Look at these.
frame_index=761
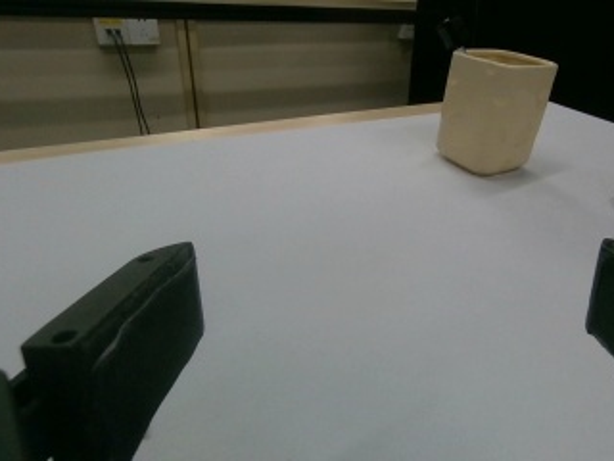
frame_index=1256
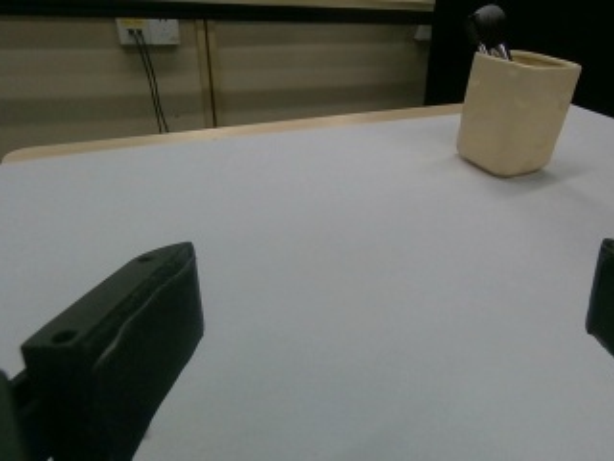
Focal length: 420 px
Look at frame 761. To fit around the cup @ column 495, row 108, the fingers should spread 10 cm.
